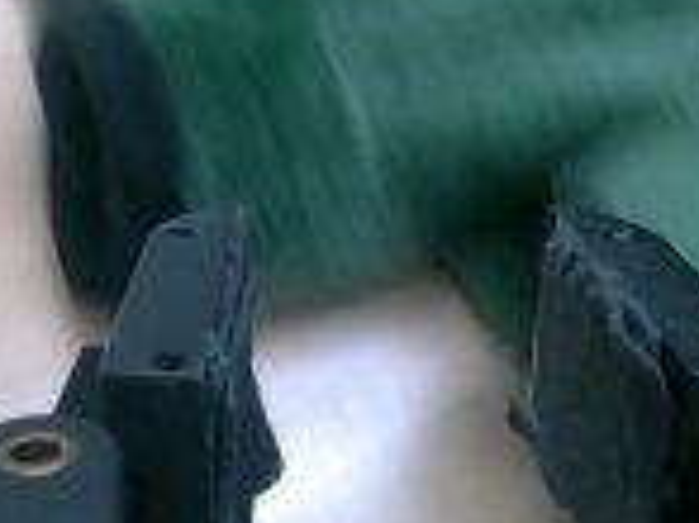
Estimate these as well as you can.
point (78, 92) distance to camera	6 inches
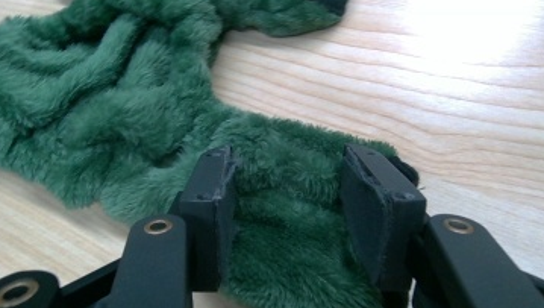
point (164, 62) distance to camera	5 inches
